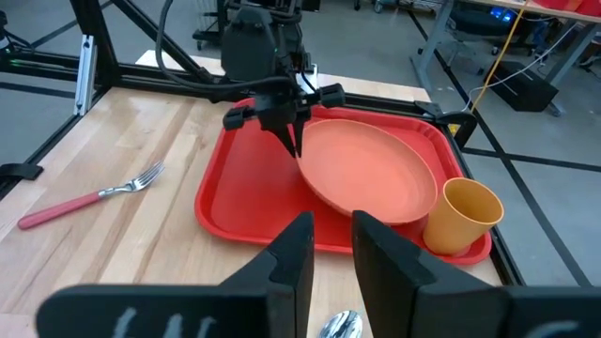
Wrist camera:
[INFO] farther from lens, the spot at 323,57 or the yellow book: no yellow book in this image
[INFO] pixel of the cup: 462,216
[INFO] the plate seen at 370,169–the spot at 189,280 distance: 34.7 centimetres
